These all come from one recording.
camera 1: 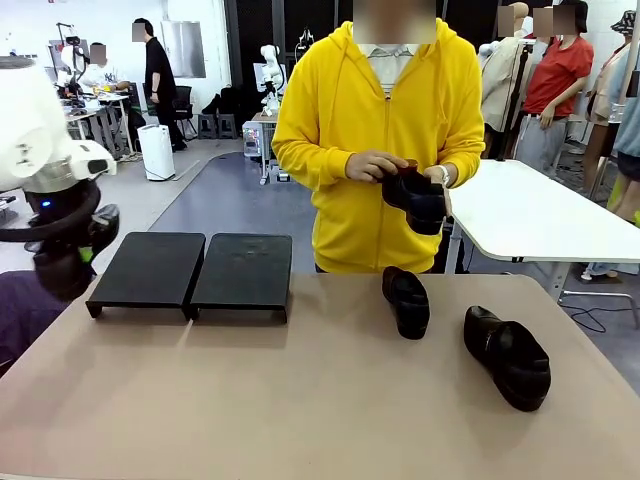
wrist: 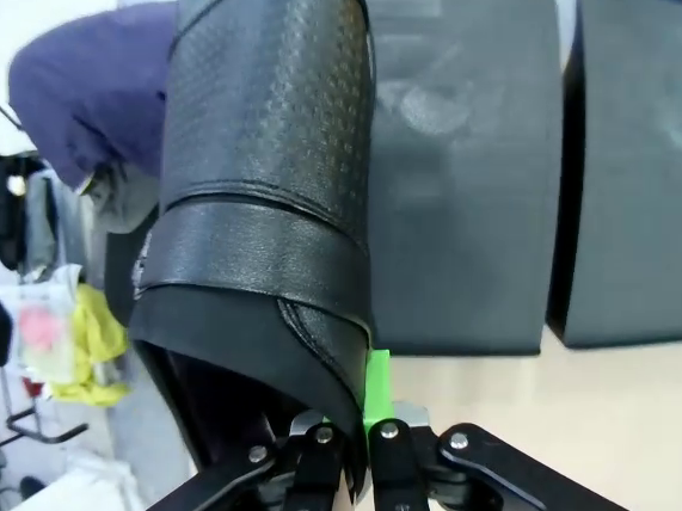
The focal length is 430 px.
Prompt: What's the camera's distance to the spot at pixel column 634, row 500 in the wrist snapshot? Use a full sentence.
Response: The distance from the camera to the spot at pixel column 634, row 500 in the wrist snapshot is 32.2 centimetres.

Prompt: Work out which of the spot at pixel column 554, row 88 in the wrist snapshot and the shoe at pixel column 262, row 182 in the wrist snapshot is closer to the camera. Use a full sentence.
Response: Weighing the spot at pixel column 554, row 88 in the wrist snapshot against the shoe at pixel column 262, row 182 in the wrist snapshot for camera distance, the nearer is the shoe at pixel column 262, row 182 in the wrist snapshot.

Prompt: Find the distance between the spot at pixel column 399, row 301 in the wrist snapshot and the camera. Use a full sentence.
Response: Seen from the camera, the spot at pixel column 399, row 301 in the wrist snapshot lies at a depth of 28.0 centimetres.

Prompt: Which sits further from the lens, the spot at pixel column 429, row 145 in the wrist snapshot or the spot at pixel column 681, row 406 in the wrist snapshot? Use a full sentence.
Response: Comparing the spot at pixel column 681, row 406 in the wrist snapshot with the spot at pixel column 429, row 145 in the wrist snapshot, the object at greater depth is the spot at pixel column 681, row 406 in the wrist snapshot.

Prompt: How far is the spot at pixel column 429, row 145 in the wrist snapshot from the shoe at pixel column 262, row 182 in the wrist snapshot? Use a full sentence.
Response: The segment joining the spot at pixel column 429, row 145 in the wrist snapshot and the shoe at pixel column 262, row 182 in the wrist snapshot has a length of 17.1 centimetres.

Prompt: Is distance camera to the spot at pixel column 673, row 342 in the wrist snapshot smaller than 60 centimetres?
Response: yes

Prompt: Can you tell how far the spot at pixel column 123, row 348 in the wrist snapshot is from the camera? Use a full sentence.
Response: The camera is separated from the spot at pixel column 123, row 348 in the wrist snapshot by 133.0 centimetres.

